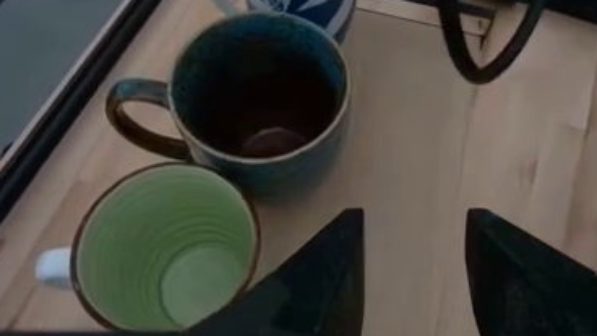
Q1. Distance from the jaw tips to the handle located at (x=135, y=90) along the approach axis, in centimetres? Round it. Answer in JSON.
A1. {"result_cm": 19}

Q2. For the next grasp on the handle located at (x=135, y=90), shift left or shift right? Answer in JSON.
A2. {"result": "left"}

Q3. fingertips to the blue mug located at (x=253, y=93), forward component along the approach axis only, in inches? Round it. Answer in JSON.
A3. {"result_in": 10}

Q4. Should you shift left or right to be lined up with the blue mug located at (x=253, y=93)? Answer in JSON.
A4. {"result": "left"}

